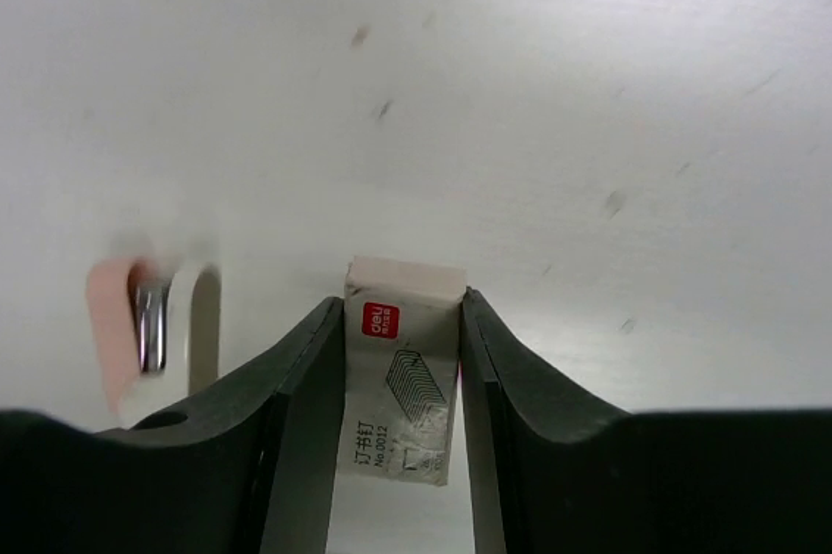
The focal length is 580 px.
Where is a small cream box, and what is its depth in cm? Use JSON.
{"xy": [400, 388], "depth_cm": 13.7}
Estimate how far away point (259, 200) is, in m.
0.215
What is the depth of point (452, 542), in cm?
23.4
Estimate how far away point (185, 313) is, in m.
0.198
